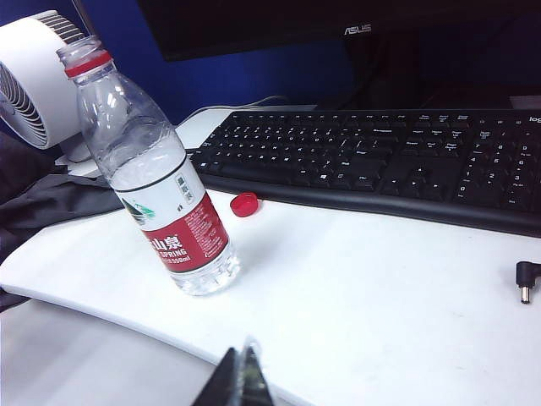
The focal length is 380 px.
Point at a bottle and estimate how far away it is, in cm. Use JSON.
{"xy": [133, 144], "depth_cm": 26.8}
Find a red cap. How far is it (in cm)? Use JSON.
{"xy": [245, 205], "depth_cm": 44.4}
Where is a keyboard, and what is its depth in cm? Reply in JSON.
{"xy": [453, 167], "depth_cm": 36.3}
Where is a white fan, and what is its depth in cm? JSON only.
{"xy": [38, 97], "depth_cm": 58.6}
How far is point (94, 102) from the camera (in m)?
0.260
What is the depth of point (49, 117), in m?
0.614
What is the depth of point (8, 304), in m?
0.473
